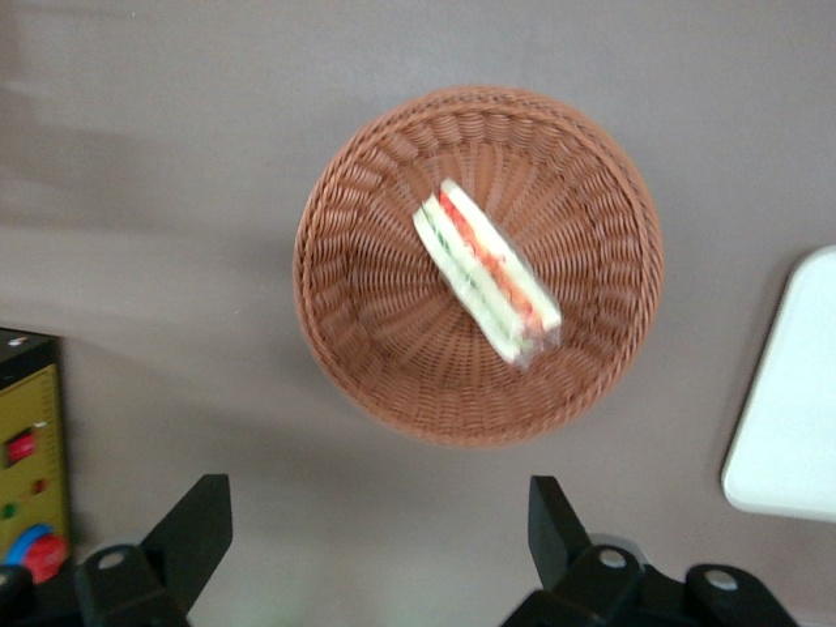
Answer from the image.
Q: What's the 3D distance the reddish-brown wicker basket @ (341, 341) to the sandwich @ (486, 271)? Use a full sentence.
A: The reddish-brown wicker basket and the sandwich are 0.152 m apart.
Q: Would you mind estimating how wide the reddish-brown wicker basket is? Use a full sentence.
A: The real width of the reddish-brown wicker basket is roughly 0.288 m.
Q: Does the sandwich surpass 0.1 m in width?
A: Nope.
